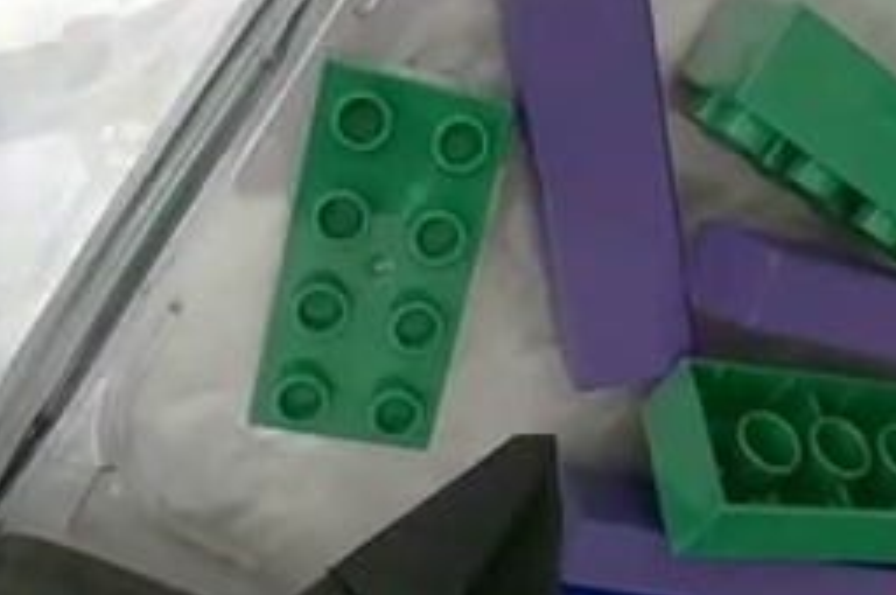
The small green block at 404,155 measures 3 cm across.
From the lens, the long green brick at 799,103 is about 19 cm away.
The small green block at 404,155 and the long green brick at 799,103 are 7 cm apart.
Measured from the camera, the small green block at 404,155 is 19 cm away.
